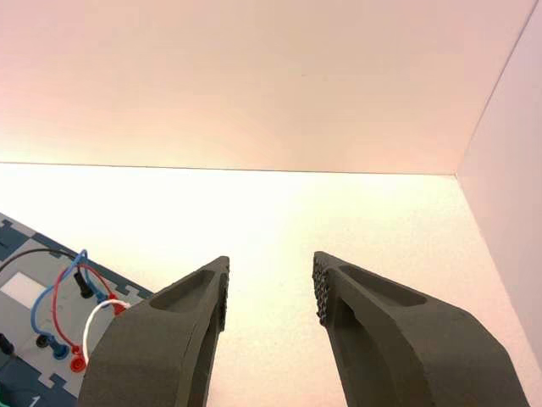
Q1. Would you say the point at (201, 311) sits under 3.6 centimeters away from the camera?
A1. no

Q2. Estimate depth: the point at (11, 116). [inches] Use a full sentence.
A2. Seen from the camera, the point at (11, 116) lies at a depth of 21 inches.

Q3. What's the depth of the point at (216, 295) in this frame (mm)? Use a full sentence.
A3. Looking through the camera, the point at (216, 295) is about 103 millimeters away.

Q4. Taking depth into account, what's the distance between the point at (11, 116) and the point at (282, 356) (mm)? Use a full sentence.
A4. From the point at (11, 116) to the point at (282, 356) it is 540 millimeters.

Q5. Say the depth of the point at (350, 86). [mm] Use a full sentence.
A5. The distance between the lens and the point at (350, 86) is 504 millimeters.

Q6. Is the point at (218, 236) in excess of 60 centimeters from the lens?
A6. no

